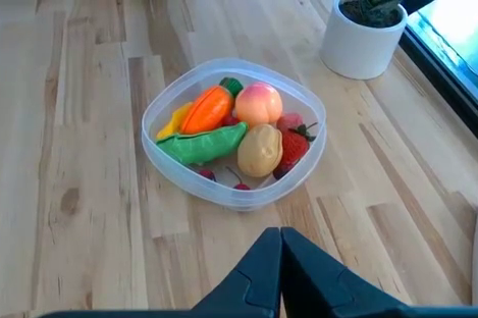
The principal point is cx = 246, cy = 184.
<question>Find the carrot in the camera frame (x right, y down, z forward) and report its coordinates in centimeters.</question>
<answer>(-4.1, -8.8, 36.2)</answer>
